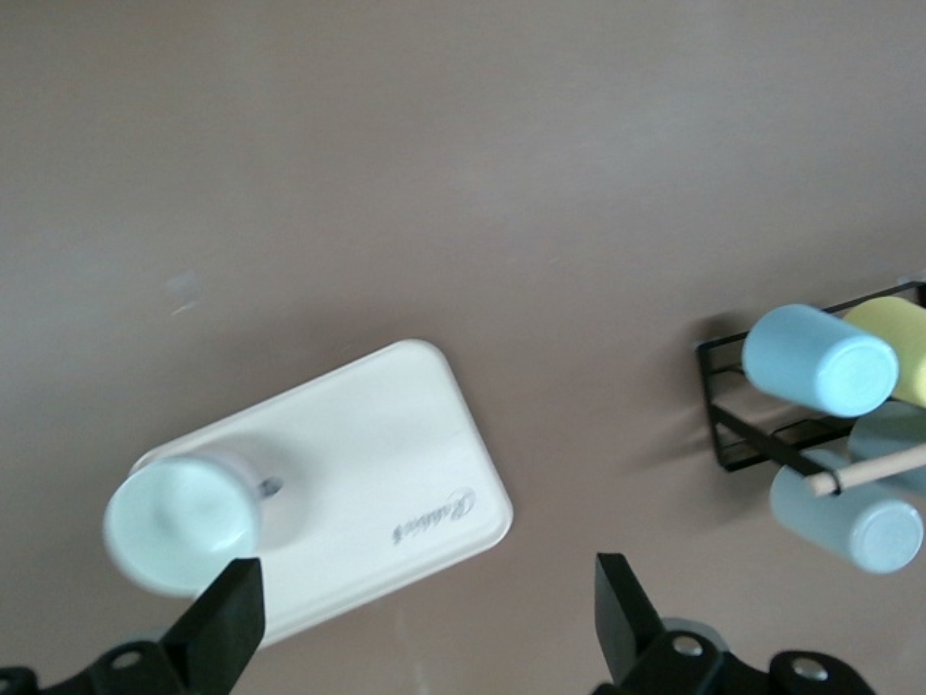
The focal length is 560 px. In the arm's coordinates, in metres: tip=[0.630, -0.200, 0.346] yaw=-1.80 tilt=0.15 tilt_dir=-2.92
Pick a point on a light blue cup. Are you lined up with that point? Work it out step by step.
Light blue cup: pixel (805, 355)
Spot straight below the gripper: (429, 337)
Offset right in the picture ≈ 0.267 m
Offset up in the picture ≈ 0.003 m
Picture right, in the arm's axes = (cos(yaw), sin(yaw)) = (cos(-1.80), sin(-1.80)) = (-0.227, -0.974)
Picture up, in the arm's axes = (-sin(yaw), cos(yaw)) = (0.974, -0.227)
Move = offset right · picture right + offset up · picture up = 0.267 · (-0.227, -0.974) + 0.003 · (0.974, -0.227) = (-0.058, -0.261) m
New position = tip + move = (0.630, -0.200) + (-0.058, -0.261) = (0.572, -0.461) m
Distance to move = √((-0.058)² + (-0.261)²) = 0.267 m
Lined up (within 0.02 m)? 0.267 ≥ 0.02, so no
